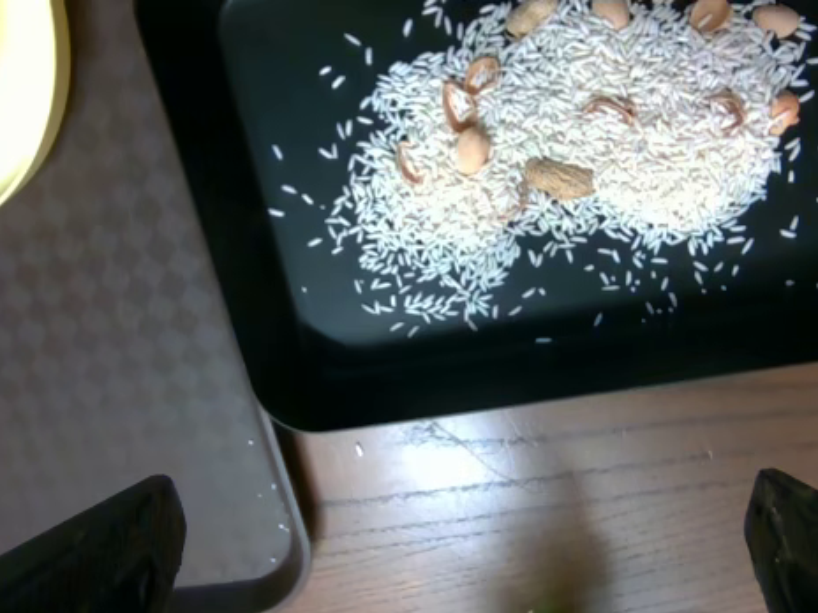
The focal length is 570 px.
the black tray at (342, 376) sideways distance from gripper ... Left: 0.052 meters
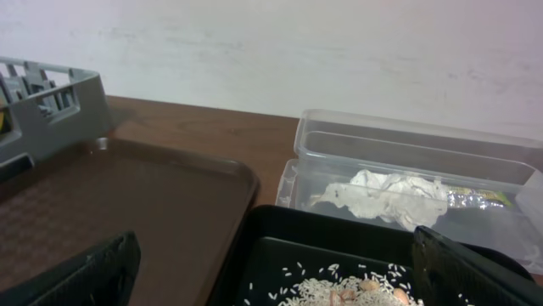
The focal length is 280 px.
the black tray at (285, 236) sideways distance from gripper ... Right: 0.017 meters
